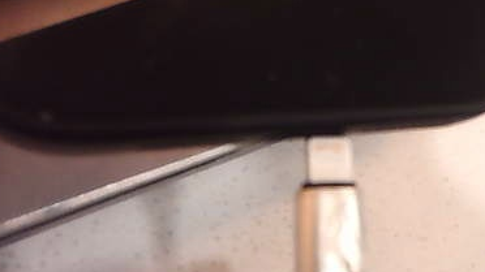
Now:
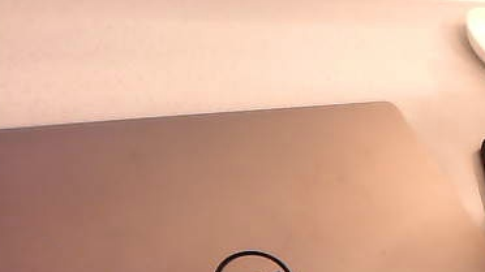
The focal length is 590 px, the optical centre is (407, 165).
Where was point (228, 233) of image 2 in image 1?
out of view
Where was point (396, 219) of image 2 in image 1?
out of view
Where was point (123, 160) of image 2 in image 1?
out of view
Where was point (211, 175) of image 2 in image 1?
out of view
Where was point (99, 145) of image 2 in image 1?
out of view
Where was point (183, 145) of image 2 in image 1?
out of view
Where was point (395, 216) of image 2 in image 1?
out of view
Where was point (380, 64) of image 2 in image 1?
out of view
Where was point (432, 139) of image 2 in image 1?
out of view
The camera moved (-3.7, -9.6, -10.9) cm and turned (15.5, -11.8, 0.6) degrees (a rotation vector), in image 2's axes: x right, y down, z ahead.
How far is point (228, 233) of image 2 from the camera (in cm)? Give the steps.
Same point in image 1: out of view, so can't triangulate
Depth ≈ 30.1 cm
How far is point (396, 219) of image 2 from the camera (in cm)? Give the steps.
Same point in image 1: out of view, so can't triangulate
Depth ≈ 36.4 cm
